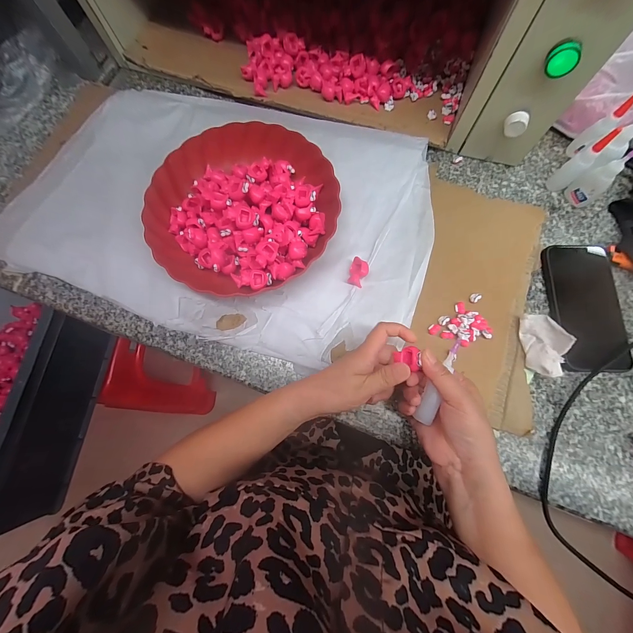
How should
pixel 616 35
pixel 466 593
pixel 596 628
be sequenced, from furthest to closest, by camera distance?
pixel 596 628, pixel 616 35, pixel 466 593

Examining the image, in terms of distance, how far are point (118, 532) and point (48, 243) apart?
0.405m

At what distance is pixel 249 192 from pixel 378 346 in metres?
0.254

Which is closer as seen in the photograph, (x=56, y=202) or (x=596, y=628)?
(x=56, y=202)

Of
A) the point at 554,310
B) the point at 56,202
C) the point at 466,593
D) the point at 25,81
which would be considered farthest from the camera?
the point at 25,81

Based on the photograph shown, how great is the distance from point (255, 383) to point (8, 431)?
1.355ft

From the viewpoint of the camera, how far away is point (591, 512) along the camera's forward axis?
307mm

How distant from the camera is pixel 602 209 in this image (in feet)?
1.303

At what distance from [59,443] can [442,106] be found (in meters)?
0.880

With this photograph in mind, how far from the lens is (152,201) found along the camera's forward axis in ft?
1.193

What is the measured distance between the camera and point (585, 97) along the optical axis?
39.5cm

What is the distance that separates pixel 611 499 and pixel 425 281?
313 millimetres

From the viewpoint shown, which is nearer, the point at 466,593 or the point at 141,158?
the point at 466,593

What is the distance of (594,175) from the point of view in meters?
0.365

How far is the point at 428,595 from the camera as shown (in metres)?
0.189

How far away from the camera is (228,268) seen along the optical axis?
357 millimetres

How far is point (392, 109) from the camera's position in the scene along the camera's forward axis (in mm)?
428

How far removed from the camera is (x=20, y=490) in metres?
0.470

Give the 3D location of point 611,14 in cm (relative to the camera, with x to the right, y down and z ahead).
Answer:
(26.0, -26.6, 24.7)

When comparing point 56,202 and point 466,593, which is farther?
point 56,202

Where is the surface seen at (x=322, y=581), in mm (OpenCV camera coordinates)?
(4, 168, 177)

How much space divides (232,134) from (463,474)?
0.487 m

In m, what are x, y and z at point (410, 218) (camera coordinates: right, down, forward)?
(0.129, -0.134, 0.383)
